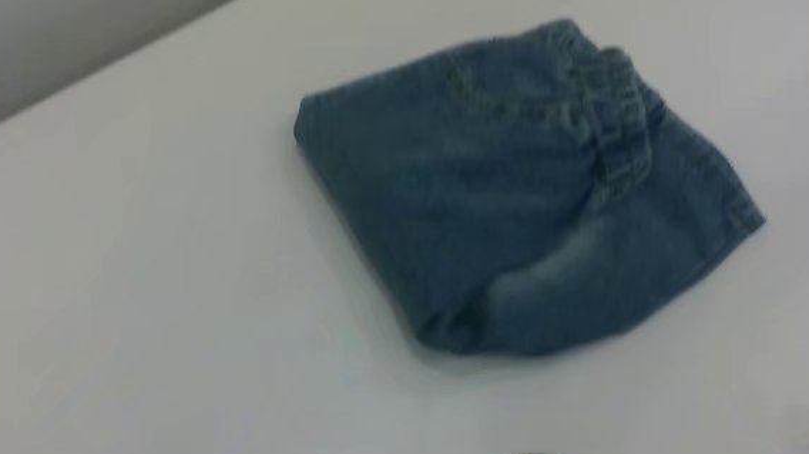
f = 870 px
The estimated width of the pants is 9.7 inches.
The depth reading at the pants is 23.8 inches.
